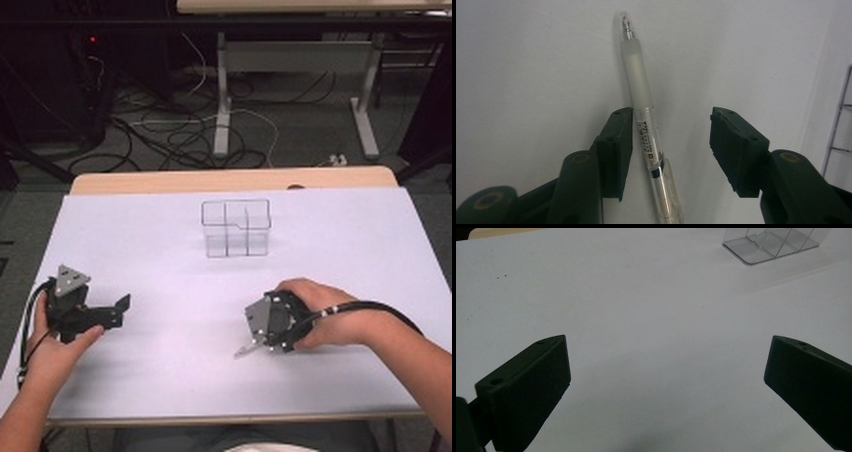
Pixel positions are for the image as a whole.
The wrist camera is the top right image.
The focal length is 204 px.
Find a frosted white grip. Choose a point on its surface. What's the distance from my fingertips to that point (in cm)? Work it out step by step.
Where the fingertips would meet: at (669, 123), depth ≈ 11.2 cm
Frosted white grip: at (638, 76), depth ≈ 11.6 cm
Forward = object depth - fingertip depth = 11.6 - 11.2 = 0.4 cm
Right of the fingertips ≈ -1.7 cm
Down from the fingertips ≈ -2.6 cm
Distance = √(forward² + right² + down²) = √(0.4² + (-1.7)² + (-2.6)²) = 3.1 cm
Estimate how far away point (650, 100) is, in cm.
11.8
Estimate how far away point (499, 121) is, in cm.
10.2
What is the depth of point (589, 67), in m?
0.114
